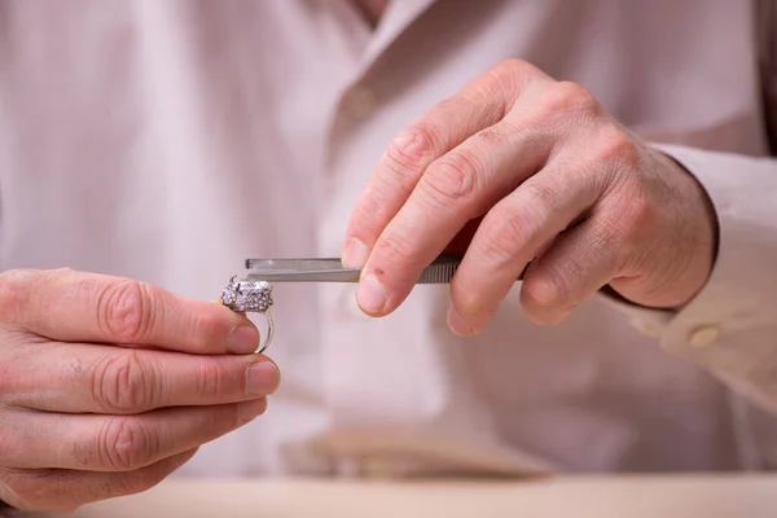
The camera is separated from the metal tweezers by 39 cm.
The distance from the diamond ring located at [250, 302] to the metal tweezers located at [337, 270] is 3 cm.
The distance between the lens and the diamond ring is 39 cm.
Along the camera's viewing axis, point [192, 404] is 38 cm out.
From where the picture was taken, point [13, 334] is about 39 cm away.
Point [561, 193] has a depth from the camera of 37 cm.
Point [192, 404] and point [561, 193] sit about 14 cm from each other.
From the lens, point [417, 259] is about 37 cm away.
